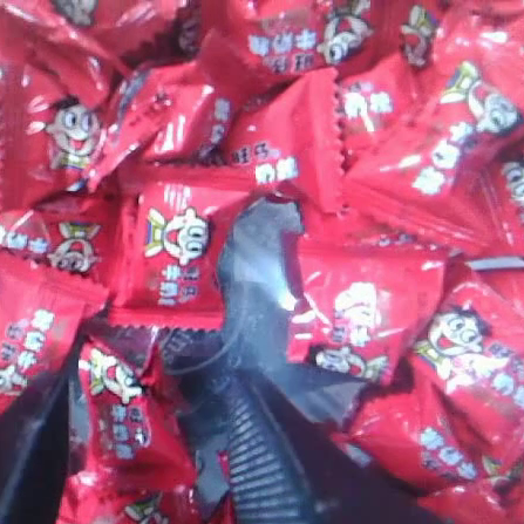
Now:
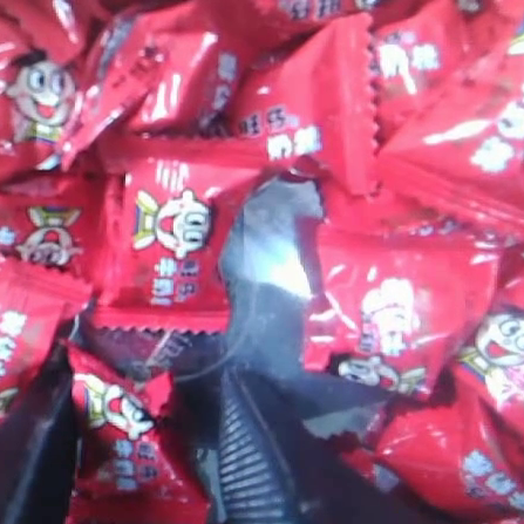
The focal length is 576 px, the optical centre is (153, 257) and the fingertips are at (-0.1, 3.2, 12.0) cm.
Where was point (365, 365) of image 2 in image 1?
[337, 354]
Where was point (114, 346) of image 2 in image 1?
[126, 342]
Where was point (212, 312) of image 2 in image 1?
[210, 312]
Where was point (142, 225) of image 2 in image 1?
[152, 237]
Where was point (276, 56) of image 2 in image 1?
[262, 100]
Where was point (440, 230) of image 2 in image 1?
[395, 242]
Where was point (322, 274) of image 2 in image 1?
[302, 280]
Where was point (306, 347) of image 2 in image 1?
[290, 343]
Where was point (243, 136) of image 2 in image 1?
[235, 165]
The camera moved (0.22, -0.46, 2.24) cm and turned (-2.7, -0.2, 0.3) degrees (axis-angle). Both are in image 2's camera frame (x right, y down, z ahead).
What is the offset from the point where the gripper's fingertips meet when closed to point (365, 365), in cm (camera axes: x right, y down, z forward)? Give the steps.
Same point in image 1: (337, 354)
Lens distortion: small
Corrected for the turn = (337, 354) rotated by (2.7, 0.2, -0.3) degrees = (338, 325)
Parallax in y = 325 - 365 = -40 px
Pixels from centre = 325 - 257 = 68 px
Depth = (focal length * move down - pixels from centre * move ahead) / parallax = (576 * (-0.46) - 68 * 2.24) / (-40) = (-264.96 - 152.32) / (-40) = -417.28 / (-40) = 10.4 cm
Right of the camera = (x - centre x) * depth / focal length = (365 - 153) * 10.4 / 576 = 3.8 cm
Down from the camera = (y - centre y) * depth / focal length = (365 - 257) * 10.4 / 576 = 2.0 cm
From the fingertips = (right, down, depth) - fingertips = (3.8, 2.0, 10.4) - (-0.1, 3.2, 12.0) = (3.9, -1.2, -1.6) cm
Between the fingers? no
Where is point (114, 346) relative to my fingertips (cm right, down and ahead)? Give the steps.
Same point in image 1: (126, 342)
Lens distortion: small
Corrected for the turn = (126, 342) rotated by (2.7, 0.2, -0.3) degrees = (129, 315)
Parallax in y = 315 - 346 = -31 px
Pixels from centre = 315 - 257 = 58 px
Depth = (focal length * move down - pixels from centre * move ahead) / parallax = (576 * (-0.46) - 58 * 2.24) / (-31) = (-264.96 - 129.92) / (-31) = -394.88 / (-31) = 12.7 cm
Right of the camera = (x - centre x) * depth / focal length = (114 - 153) * 12.7 / 576 = -0.9 cm
Down from the camera = (y - centre y) * depth / focal length = (346 - 257) * 12.7 / 576 = 2.0 cm
From the fingertips = (right, down, depth) - fingertips = (-0.9, 2.0, 12.7) - (-0.1, 3.2, 12.0) = (-0.8, -1.2, 0.7) cm
Between the fingers? maybe
